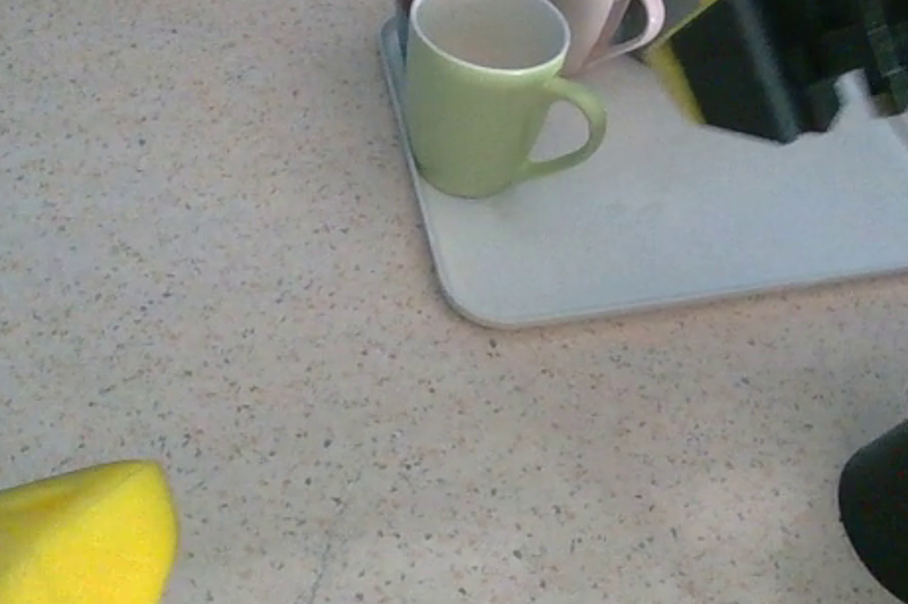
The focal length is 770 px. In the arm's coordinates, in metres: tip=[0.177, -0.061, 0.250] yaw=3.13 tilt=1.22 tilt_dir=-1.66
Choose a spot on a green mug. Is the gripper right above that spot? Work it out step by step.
Green mug: at (490, 44)
Where the gripper would land: below the picture
Offset right in the picture ≈ -0.001 m
Offset up in the picture ≈ 0.324 m
Picture right, in the arm's axes = (cos(yaw), sin(yaw)) = (cos(3.13), sin(3.13)) = (-1.000, 0.012)
Picture up, in the arm's axes = (-sin(yaw), cos(yaw)) = (-0.012, -1.000)
Move = offset right * picture right + offset up * picture up = -0.001 * (-1.000, 0.012) + 0.324 * (-0.012, -1.000) = (-0.003, -0.324) m
Target = tip + move = (0.177, -0.061) + (-0.003, -0.324) = (0.174, -0.385) m
Distance to move = sqrt((-0.003)^2 + (-0.324)^2) = 0.324 m
Lined up (within 0.02 m)? 0.324 >= 0.02, so no
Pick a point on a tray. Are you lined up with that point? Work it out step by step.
Tray: at (683, 212)
Where the gripper would land: below the picture
Offset right in the picture ≈ 0.135 m
Offset up in the picture ≈ 0.294 m
Picture right, in the arm's axes = (cos(yaw), sin(yaw)) = (cos(3.13), sin(3.13)) = (-1.000, 0.012)
Picture up, in the arm's axes = (-sin(yaw), cos(yaw)) = (-0.012, -1.000)
Move = offset right * picture right + offset up * picture up = 0.135 * (-1.000, 0.012) + 0.294 * (-0.012, -1.000) = (-0.139, -0.292) m
Target = tip + move = (0.177, -0.061) + (-0.139, -0.292) = (0.038, -0.353) m
Distance to move = sqrt((-0.139)^2 + (-0.292)^2) = 0.323 m
Lined up (within 0.02 m)? 0.323 >= 0.02, so no
